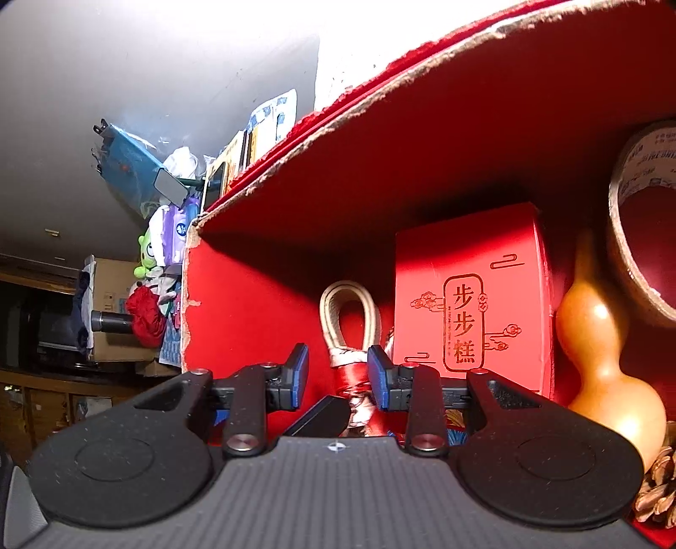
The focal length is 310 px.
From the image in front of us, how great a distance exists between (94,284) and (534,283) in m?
1.07

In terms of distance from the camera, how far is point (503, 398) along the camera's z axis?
2.92 inches

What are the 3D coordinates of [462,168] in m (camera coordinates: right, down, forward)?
(0.051, -0.044, 0.119)

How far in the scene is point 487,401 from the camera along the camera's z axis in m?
0.07

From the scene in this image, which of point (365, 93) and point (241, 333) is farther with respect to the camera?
point (241, 333)

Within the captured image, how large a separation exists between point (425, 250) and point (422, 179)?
0.03m

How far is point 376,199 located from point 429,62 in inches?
3.27

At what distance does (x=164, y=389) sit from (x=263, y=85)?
1.735 feet

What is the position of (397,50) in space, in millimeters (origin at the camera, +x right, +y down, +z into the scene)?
(59, -223, 253)

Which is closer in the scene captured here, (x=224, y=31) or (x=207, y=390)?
(x=207, y=390)

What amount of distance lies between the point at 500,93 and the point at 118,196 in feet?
3.29

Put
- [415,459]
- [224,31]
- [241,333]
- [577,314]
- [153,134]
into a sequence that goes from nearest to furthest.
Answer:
1. [415,459]
2. [577,314]
3. [241,333]
4. [224,31]
5. [153,134]

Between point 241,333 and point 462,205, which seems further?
point 241,333

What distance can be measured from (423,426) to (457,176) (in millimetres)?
104

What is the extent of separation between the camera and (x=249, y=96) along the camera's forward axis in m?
0.48

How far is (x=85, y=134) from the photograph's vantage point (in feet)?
1.60

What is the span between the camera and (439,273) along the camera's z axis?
137 mm

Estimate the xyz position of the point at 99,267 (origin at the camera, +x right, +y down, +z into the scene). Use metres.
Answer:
(-0.773, -0.019, 0.804)

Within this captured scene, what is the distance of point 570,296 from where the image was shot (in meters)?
0.10

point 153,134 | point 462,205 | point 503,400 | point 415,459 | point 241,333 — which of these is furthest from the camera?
point 153,134

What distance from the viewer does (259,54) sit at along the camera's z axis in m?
0.40

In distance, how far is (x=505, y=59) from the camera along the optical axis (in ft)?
0.20

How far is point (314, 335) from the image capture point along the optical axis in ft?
0.72
